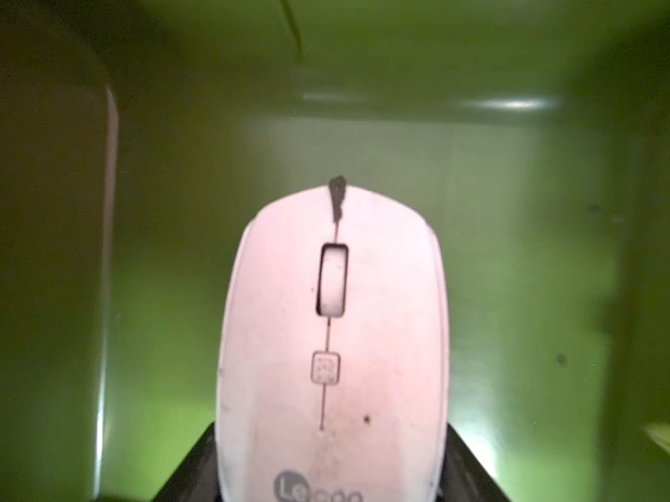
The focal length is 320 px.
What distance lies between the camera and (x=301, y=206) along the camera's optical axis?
9.3 centimetres

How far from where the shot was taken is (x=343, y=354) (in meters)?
0.084

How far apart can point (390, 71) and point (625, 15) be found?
0.183 ft

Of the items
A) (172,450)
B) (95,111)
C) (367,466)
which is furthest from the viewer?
(172,450)

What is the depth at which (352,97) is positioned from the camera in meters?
0.106

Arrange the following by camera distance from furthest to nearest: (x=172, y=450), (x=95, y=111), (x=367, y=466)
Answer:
(x=172, y=450)
(x=95, y=111)
(x=367, y=466)

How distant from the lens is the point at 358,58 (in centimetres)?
10.0

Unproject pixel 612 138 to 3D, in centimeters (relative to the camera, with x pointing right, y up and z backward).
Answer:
(8.5, 3.2, -10.3)

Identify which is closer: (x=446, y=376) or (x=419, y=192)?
(x=446, y=376)

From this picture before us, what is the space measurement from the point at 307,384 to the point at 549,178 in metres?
0.096

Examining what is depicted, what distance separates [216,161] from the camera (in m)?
0.111

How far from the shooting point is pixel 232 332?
8.6 centimetres

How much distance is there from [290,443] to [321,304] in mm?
34

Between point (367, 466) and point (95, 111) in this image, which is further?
point (95, 111)

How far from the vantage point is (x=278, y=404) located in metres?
0.082

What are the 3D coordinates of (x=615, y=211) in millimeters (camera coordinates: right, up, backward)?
(88, 12, -105)

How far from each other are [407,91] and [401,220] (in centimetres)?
4.2

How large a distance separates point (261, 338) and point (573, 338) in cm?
10.5

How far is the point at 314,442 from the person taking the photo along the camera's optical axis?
80 millimetres

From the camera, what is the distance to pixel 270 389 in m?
0.083

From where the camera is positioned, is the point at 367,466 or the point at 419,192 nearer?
the point at 367,466

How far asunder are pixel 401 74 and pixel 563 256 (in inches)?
3.00

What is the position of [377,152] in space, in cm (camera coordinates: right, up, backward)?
(1.4, 3.0, -10.7)
